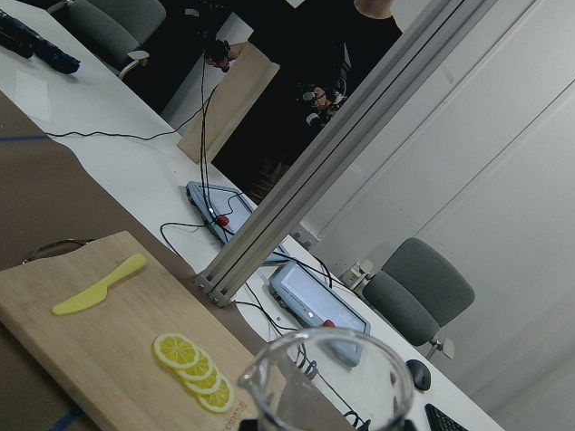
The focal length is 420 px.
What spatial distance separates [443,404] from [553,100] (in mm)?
1756

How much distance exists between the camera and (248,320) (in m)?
0.897

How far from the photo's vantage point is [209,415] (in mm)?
495

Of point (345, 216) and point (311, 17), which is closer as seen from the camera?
point (311, 17)

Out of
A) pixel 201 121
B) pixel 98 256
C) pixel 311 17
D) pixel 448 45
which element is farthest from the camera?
pixel 311 17

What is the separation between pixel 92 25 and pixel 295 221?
229.7 cm

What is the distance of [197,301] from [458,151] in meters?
2.068

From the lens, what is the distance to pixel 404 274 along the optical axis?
2.150 meters

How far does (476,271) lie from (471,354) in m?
0.539

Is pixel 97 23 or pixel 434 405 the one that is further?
pixel 97 23

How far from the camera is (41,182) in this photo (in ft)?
2.086

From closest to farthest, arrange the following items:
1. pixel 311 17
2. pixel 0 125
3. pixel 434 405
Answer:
pixel 0 125
pixel 434 405
pixel 311 17

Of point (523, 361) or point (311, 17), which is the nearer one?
point (311, 17)

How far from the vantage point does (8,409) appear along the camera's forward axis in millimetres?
379

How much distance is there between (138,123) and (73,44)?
1.376ft

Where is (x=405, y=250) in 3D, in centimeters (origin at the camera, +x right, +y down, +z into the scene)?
(60.2, 17.8, 213.3)

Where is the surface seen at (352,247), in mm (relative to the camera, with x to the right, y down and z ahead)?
(406, 202, 2622)

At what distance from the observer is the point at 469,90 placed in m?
2.244

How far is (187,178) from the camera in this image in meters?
1.212

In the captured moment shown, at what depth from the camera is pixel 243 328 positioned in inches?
26.61

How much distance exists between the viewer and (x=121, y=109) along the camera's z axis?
50.60 inches

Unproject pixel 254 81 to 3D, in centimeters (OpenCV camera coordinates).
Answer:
(-9.7, -39.6, 123.2)

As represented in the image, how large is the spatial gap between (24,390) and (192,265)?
51.5 cm
